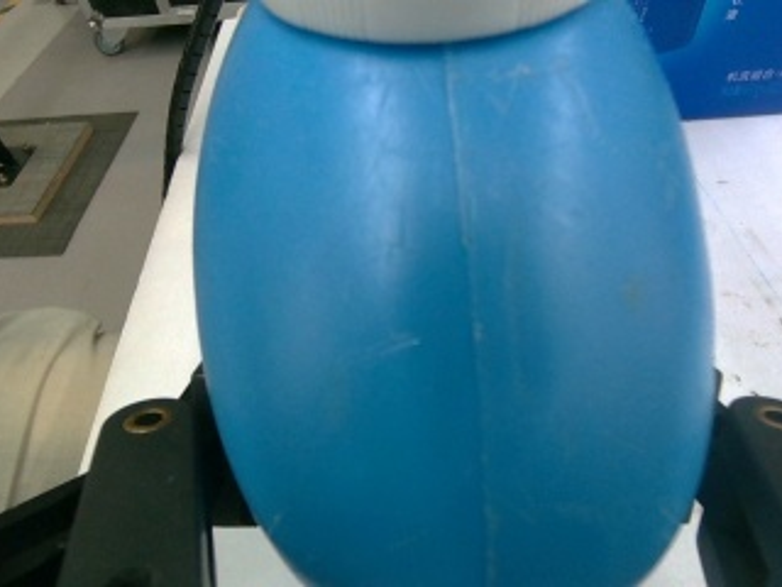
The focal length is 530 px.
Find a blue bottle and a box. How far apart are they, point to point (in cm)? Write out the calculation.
Blue bottle: pixel (453, 297), depth ≈ 5.5 cm
Box: pixel (749, 52), depth ≈ 28.5 cm
Gap across the image ≈ 23.1 cm
Depth gap = 28.5 − 5.5 = 23.0 cm
Straight-line distance = √(gap across the image² + depth gap²) = √(23.1² + 23.0²) = 32.6 cm
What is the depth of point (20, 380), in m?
0.37
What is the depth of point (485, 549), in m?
0.06
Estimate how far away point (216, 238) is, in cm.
6.5
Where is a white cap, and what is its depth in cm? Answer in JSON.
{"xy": [467, 25], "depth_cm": 5.3}
